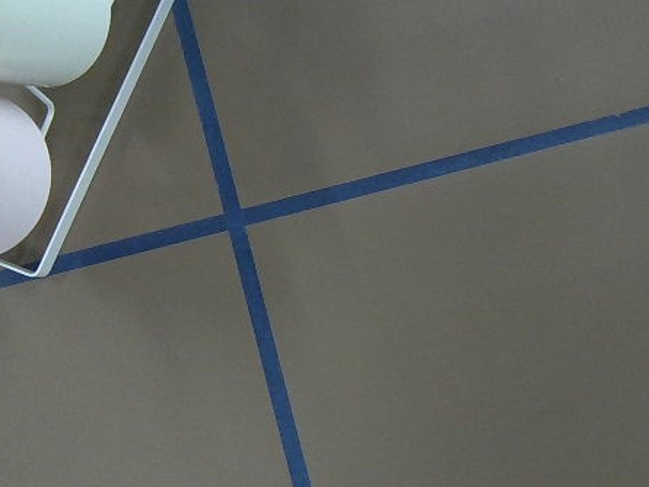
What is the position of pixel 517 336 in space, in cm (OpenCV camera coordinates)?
(11.1, 5.4, 38.6)

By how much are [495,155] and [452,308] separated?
9.3 cm

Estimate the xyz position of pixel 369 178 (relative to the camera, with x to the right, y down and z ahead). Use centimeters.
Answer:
(2.6, -3.8, 39.3)

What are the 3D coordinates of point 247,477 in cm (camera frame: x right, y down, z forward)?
(-4.3, 13.1, 38.2)

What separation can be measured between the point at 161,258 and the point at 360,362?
0.420 ft

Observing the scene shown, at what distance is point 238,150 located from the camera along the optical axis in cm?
39.5

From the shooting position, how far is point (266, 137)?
39.5 cm

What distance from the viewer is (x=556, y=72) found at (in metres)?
0.396

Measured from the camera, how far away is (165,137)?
15.56 inches

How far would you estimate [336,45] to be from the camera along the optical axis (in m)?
0.398

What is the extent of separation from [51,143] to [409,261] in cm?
21.4

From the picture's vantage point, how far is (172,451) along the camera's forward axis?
383 mm

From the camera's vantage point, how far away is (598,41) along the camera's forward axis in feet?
1.304

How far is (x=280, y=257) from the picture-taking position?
39.0cm

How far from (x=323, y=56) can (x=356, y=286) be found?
13.6 cm

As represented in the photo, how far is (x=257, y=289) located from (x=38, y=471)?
0.156 metres

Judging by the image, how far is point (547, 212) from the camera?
0.391 meters

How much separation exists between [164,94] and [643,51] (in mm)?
284
